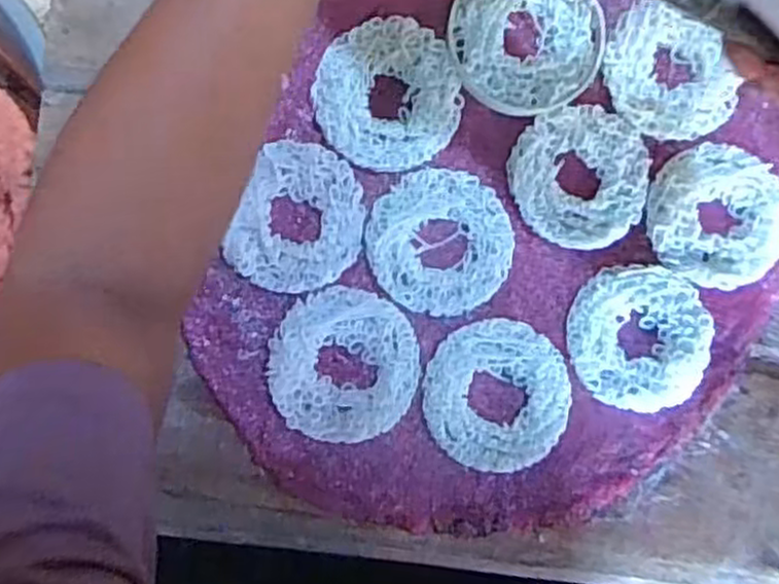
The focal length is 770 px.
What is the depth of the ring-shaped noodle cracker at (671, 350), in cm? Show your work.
Opposite edges: (566, 333), (715, 333)
Real span ~ 8.3 cm
Apparent span = 715 - 566 = 149 px
Depth = focal length * real span / apparent span = 770 * 8.3 / 149 = 42.9 cm
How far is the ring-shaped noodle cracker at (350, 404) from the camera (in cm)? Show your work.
Opposite edges: (339, 285), (339, 443)
Real span ~ 8.4 cm
Apparent span = 443 - 285 = 158 px
Depth = focal length * real span / apparent span = 770 * 8.4 / 158 = 40.9 cm
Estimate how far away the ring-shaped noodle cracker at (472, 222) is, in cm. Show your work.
Opposite edges: (364, 244), (515, 244)
Real span ~ 8.3 cm
Apparent span = 515 - 364 = 151 px
Depth = focal length * real span / apparent span = 770 * 8.3 / 151 = 42.3 cm
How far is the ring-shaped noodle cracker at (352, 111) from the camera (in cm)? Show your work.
Opposite edges: (387, 16), (386, 172)
Real span ~ 8.6 cm
Apparent span = sqrt((387 - 386)**2 + (172 - 16)**2) = 156 px
Depth = focal length * real span / apparent span = 770 * 8.6 / 156 = 42.4 cm
